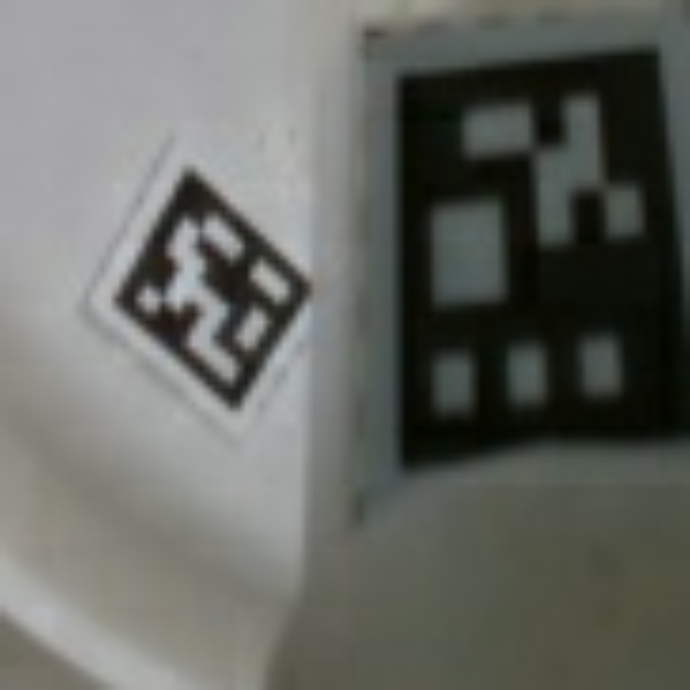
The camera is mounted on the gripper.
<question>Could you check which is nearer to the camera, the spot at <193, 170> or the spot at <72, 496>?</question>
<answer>the spot at <193, 170></answer>
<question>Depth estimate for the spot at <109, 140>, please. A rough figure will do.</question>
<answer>160 mm</answer>
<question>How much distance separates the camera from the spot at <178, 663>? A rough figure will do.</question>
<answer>196 mm</answer>
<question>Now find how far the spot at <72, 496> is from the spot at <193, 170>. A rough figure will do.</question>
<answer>43 mm</answer>
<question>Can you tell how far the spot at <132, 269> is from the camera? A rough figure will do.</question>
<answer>171 mm</answer>
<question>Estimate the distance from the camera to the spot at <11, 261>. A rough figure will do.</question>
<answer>172 mm</answer>
